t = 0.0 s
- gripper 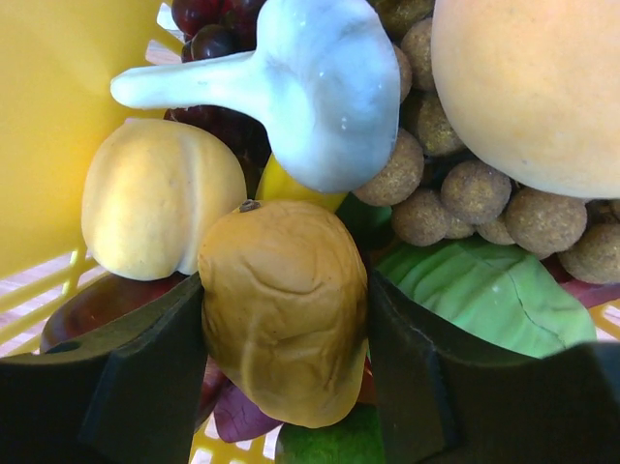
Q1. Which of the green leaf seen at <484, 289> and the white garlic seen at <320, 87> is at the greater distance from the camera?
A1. The green leaf.

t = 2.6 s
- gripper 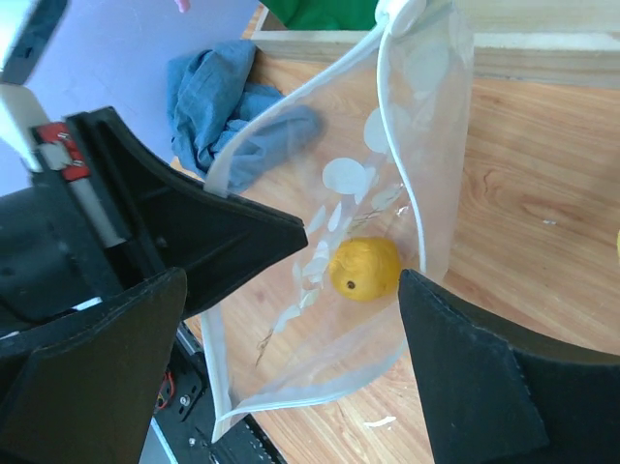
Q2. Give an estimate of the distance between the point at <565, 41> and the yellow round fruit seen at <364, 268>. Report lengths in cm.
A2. 25.3 cm.

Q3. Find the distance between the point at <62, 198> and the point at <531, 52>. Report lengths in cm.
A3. 37.0 cm.

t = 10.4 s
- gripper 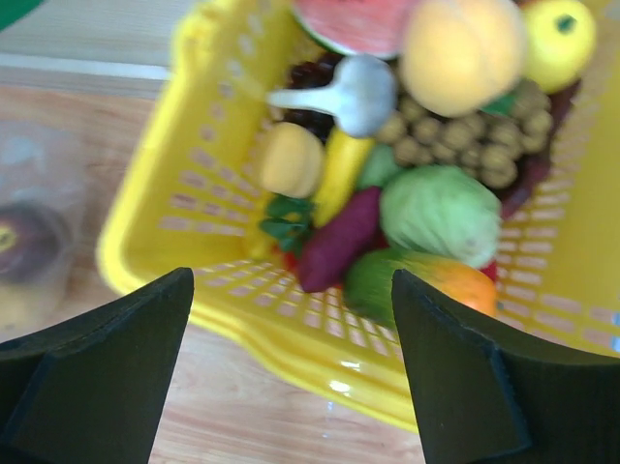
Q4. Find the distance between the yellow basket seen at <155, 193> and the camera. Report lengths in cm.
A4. 20.7 cm.

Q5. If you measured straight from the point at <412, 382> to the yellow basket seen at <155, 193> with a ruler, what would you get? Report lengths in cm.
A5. 16.1 cm.

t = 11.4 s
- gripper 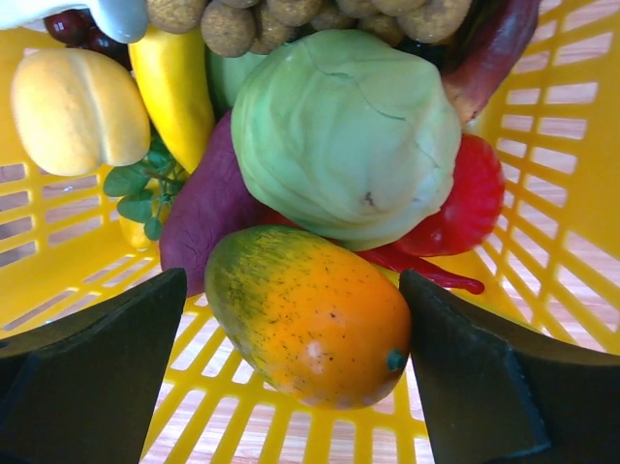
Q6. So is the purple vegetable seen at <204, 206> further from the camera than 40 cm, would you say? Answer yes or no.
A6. No.

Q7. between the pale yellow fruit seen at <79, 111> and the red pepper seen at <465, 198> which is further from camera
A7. The red pepper.

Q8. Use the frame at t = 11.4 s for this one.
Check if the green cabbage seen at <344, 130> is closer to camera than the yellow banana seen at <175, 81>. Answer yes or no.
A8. Yes.

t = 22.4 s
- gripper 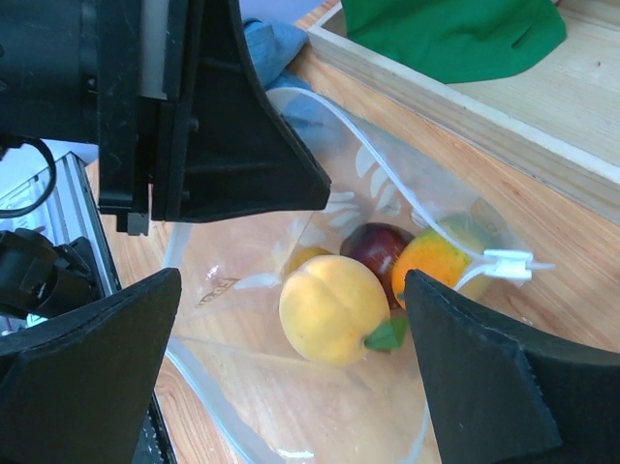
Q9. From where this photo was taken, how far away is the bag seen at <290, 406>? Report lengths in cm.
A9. 36.2 cm.

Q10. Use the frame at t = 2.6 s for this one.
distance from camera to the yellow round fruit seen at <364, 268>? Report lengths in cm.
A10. 35.8 cm.

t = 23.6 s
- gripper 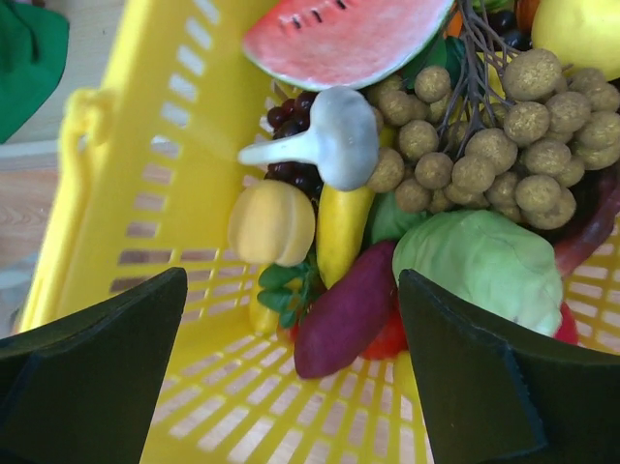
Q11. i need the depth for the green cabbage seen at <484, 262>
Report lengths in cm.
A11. 19.4 cm.

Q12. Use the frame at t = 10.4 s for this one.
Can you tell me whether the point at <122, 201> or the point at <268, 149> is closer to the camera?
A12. The point at <122, 201>.

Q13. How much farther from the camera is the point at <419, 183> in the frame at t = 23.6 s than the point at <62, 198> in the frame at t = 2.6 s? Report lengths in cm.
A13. 8.4 cm.

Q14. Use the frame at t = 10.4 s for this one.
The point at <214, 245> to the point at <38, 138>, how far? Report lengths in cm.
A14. 30.4 cm.

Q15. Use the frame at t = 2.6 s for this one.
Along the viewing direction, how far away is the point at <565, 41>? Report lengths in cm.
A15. 30.5 cm.

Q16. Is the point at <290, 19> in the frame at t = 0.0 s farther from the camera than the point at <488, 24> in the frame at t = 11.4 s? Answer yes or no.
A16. No.

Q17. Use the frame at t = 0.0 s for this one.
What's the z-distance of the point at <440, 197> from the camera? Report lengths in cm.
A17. 13.2 cm.

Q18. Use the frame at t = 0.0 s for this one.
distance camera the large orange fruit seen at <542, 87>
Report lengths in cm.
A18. 7.2 cm.

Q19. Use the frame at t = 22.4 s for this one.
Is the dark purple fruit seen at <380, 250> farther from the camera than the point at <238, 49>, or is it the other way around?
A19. The dark purple fruit seen at <380, 250>.

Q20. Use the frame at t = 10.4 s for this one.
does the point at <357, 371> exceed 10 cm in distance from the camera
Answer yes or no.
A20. Yes.

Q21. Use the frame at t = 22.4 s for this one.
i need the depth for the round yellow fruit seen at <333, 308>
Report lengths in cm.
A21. 25.8 cm.

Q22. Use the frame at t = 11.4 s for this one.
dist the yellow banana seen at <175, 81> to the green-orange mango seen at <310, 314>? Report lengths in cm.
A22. 13.4 cm.

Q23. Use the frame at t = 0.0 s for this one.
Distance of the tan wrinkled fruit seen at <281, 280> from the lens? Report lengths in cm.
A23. 10.3 cm.

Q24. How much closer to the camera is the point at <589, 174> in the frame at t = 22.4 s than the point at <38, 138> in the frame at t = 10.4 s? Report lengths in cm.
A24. 11.1 cm.

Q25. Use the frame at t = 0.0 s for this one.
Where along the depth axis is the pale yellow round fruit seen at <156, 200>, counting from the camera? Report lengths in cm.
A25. 12.6 cm.

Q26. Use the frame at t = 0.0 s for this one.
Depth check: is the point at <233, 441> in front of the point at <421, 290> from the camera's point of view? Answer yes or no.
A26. No.

